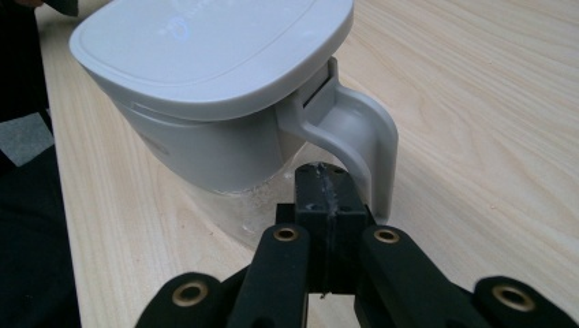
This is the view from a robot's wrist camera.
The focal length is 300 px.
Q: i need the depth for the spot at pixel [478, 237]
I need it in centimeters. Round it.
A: 15cm, roughly.
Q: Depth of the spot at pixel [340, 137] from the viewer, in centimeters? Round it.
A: About 9cm.
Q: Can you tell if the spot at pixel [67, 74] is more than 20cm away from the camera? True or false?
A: true
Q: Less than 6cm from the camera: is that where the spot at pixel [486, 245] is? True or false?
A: false
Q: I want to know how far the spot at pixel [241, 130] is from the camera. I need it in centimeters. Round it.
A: 9cm or so.
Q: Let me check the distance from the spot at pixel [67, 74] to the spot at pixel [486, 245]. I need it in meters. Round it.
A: About 0.39m apart.
